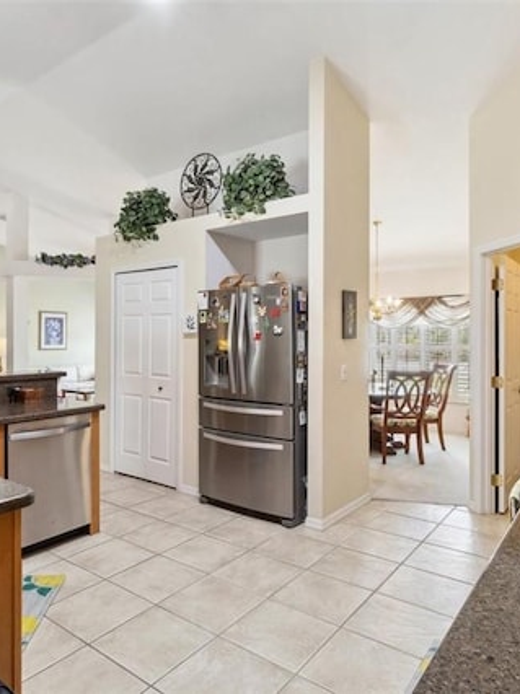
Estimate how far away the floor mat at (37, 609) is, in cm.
252.3
